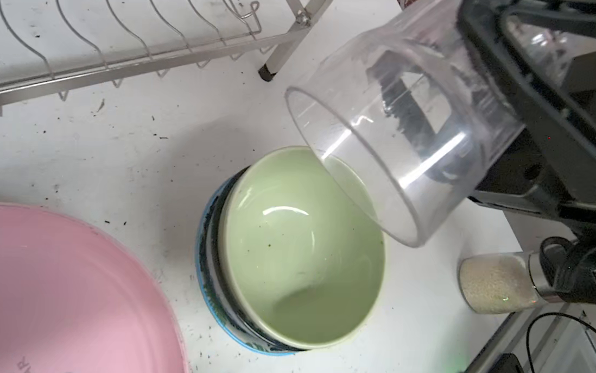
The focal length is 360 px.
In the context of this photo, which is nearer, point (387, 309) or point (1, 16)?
point (1, 16)

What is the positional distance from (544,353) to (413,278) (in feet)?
0.745

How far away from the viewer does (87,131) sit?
0.853 ft

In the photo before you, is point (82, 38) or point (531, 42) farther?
point (82, 38)

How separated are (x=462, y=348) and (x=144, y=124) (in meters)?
0.394

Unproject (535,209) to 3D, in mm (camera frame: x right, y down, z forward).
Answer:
(103, 9, 173)

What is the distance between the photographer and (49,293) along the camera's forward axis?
0.197 meters

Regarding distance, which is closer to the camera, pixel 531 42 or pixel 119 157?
pixel 531 42

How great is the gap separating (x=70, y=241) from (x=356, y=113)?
174 millimetres

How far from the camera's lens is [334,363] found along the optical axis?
324mm

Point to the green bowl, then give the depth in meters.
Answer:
[300,252], 0.277 meters

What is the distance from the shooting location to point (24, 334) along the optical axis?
186 millimetres

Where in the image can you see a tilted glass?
[391,133]

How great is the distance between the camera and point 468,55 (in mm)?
133

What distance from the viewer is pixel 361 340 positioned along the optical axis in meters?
0.348

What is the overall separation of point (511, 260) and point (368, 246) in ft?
0.819

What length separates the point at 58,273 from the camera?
0.659 feet

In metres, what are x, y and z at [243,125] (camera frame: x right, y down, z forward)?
(-0.053, -0.055, 0.346)

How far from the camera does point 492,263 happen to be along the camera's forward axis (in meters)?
0.437
